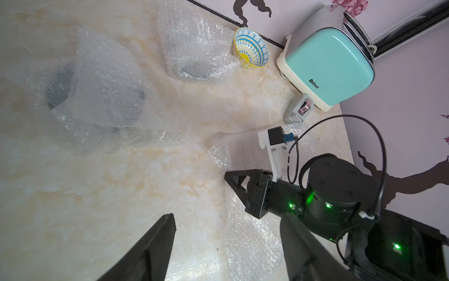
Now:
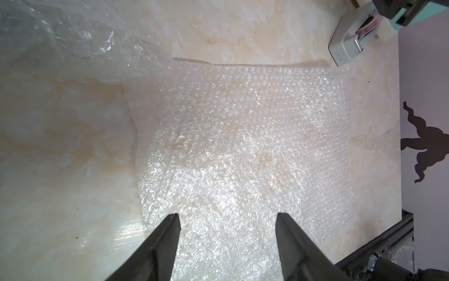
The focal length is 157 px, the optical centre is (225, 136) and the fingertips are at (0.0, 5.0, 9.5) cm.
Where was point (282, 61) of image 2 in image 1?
[250, 130]
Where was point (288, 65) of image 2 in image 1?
[255, 132]
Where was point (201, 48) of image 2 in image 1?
[202, 128]
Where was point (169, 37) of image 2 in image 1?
[185, 124]
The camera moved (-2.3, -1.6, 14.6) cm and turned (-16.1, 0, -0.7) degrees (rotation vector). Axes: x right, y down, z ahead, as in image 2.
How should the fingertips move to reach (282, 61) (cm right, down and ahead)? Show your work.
Match in image 1: (250, 130)
Lens distortion: small
Without the rotation = (250, 130) rotated by (16.1, 0, 0.7) degrees = (252, 84)
Shift in x = 252 − 282 = -30 px
Pixels from centre = 252 − 225 = 27 px
Depth = (focal length × move right − pixels from centre × move ahead) ÷ shift = (157 × (-2.3) − 27 × 14.6) ÷ (-30) = (-361.1 − 394.2) ÷ (-30) = -755.3 ÷ (-30) = 25.2 cm
Right of the camera ≈ 9.2 cm
Down from the camera ≈ -11.2 cm
Offset = (right, down, depth) − fingertips = (9.2, -11.2, 25.2) − (0.0, 5.0, 9.5) = (9.2, -16.2, 15.7) cm
Is that point where the fingertips would close? no
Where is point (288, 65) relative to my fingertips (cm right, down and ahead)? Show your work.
Match in image 1: (255, 132)
Lens distortion: small
Without the rotation = (255, 132) rotated by (16.1, 0, 0.7) degrees = (257, 87)
Shift in x = 257 − 288 = -31 px
Pixels from centre = 257 − 225 = 32 px
Depth = (focal length × move right − pixels from centre × move ahead) ÷ shift = (157 × (-2.3) − 32 × 14.6) ÷ (-31) = (-361.1 − 467.2) ÷ (-31) = -828.3 ÷ (-31) = 26.7 cm
Right of the camera ≈ 10.8 cm
Down from the camera ≈ -11.2 cm
Offset = (right, down, depth) − fingertips = (10.8, -11.2, 26.7) − (0.0, 5.0, 9.5) = (10.8, -16.2, 17.2) cm
Is that point where the fingertips would close? no
